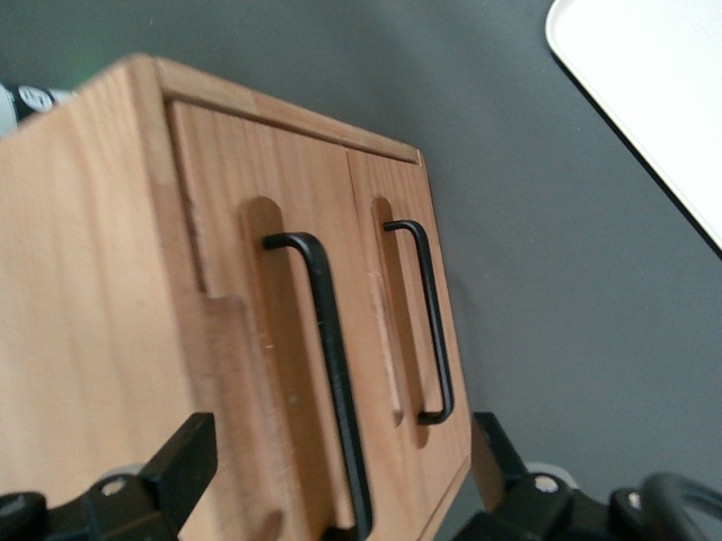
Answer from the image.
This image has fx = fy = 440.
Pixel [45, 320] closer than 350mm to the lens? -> Yes.
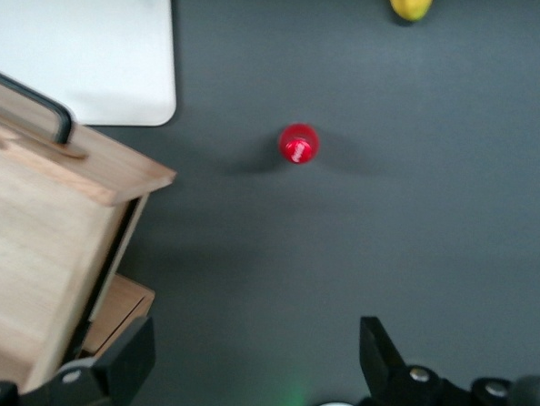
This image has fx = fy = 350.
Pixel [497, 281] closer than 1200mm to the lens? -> Yes.
